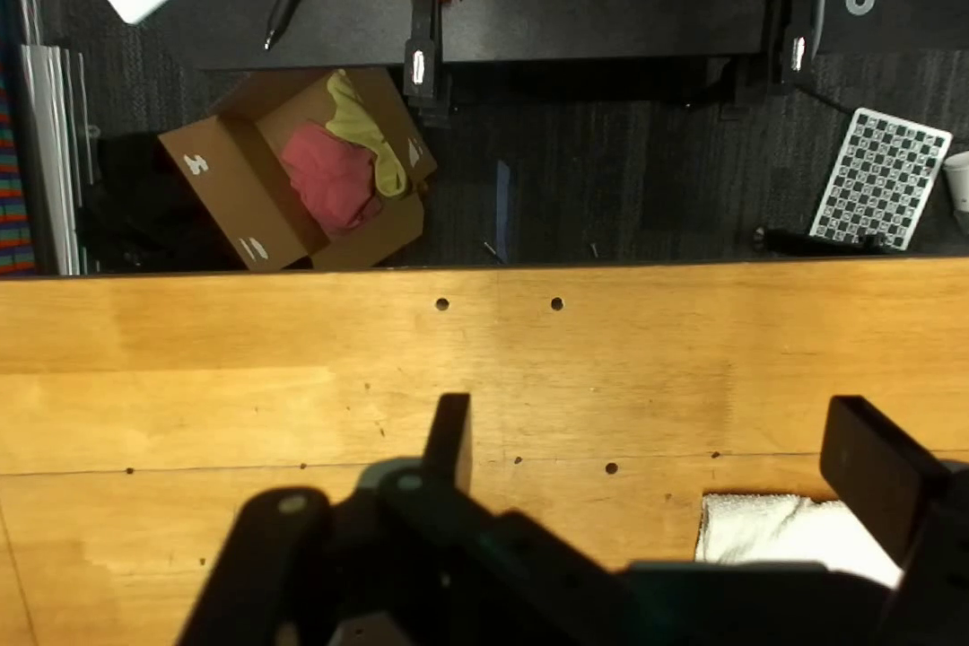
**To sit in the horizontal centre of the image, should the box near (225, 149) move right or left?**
right

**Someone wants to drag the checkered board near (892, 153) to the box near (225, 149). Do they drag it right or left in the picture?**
left

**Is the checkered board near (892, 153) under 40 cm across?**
yes

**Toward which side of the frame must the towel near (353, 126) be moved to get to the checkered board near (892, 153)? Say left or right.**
right

